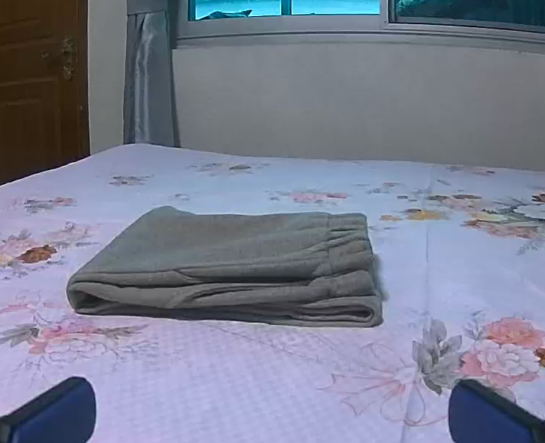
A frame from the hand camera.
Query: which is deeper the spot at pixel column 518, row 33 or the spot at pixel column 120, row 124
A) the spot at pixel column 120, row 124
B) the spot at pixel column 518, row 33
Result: A
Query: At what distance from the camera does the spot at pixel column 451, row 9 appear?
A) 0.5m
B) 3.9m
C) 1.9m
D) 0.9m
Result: C
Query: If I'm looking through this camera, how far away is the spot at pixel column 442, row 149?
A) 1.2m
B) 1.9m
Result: B
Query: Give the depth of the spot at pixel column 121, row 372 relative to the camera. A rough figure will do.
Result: 0.4m
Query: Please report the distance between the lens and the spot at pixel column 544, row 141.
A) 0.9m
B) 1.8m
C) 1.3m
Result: B
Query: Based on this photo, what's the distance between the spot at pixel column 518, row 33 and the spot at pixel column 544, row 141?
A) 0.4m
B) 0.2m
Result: A
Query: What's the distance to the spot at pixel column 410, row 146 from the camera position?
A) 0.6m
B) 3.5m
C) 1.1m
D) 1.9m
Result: D
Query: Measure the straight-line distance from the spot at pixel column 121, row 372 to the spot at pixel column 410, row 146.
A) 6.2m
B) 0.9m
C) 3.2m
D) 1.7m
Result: D
